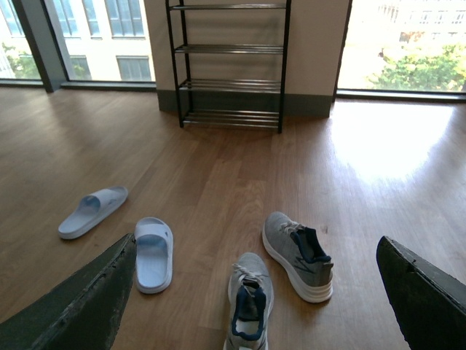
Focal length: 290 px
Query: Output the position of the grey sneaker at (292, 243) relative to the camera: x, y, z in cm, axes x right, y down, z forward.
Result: 13.8, 15.3, 67.9
